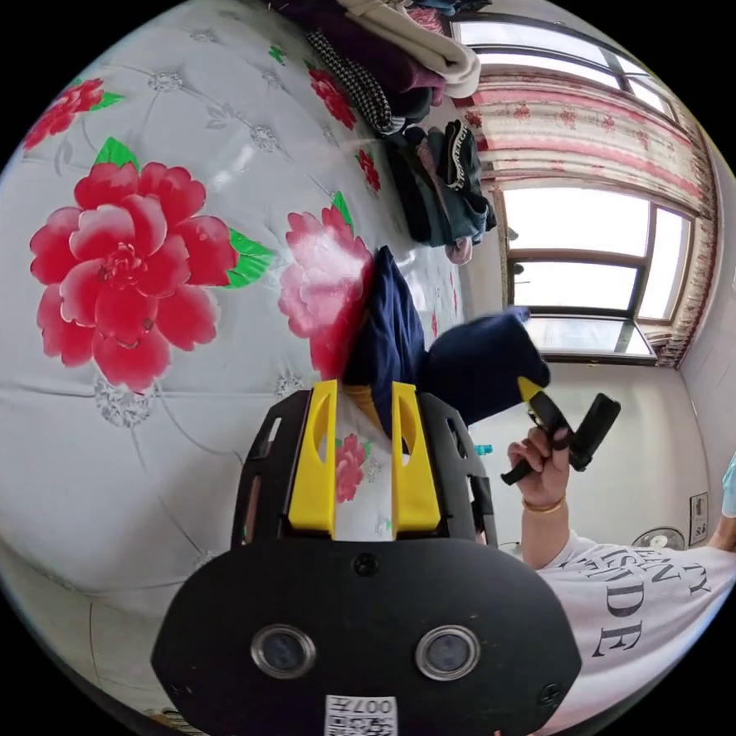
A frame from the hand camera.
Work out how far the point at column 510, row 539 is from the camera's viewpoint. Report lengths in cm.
107.4 centimetres from the camera.
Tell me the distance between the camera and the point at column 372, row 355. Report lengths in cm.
Around 22.6 centimetres.
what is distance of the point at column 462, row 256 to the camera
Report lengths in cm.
43.1 centimetres, roughly.
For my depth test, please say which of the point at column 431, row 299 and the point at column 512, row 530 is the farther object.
I think the point at column 512, row 530.
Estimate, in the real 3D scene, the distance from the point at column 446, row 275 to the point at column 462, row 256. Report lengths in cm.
I'd say 51.3 centimetres.
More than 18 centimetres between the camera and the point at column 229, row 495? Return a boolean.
False
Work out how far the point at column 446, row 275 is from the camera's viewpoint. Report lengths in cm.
It's about 90.2 centimetres away.
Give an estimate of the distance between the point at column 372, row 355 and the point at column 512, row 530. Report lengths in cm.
It's about 165.2 centimetres.
